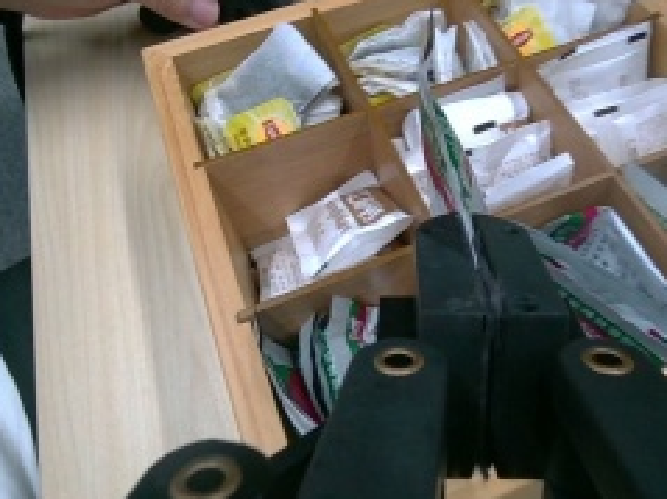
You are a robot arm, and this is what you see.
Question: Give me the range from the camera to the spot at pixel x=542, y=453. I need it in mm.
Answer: 79 millimetres.

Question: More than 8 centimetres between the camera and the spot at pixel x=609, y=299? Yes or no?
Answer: Yes.

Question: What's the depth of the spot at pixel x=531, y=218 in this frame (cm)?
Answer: 20.7 centimetres.

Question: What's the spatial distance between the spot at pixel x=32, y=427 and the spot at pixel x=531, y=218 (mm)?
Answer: 272 millimetres.

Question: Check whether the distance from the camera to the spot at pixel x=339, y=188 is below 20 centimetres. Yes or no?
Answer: No.

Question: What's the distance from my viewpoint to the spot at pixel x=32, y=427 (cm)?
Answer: 33.1 centimetres.

